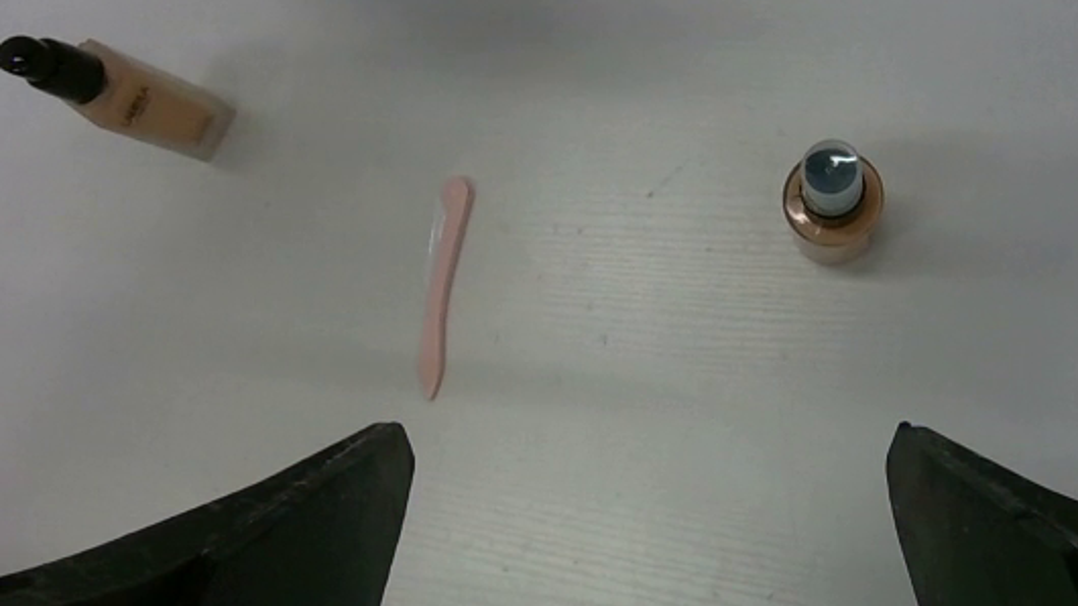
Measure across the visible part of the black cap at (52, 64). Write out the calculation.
Actual size: about 2.2 cm
Edges: (43, 91), (60, 43)
Size in pixels = sqrt((60 - 43)^2 + (91 - 43)^2) = 51 px
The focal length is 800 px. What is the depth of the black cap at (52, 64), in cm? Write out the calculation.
Distance = focal length * actual size / size in pixels = 800 * 2.2 / 51 = 34.5 cm
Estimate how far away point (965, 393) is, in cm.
32.5
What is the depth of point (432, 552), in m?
0.38
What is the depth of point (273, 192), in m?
0.41
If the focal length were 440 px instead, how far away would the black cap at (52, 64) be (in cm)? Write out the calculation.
Distance = focal length * actual size / size in pixels = 440 * 2.2 / 51 = 19.0 cm
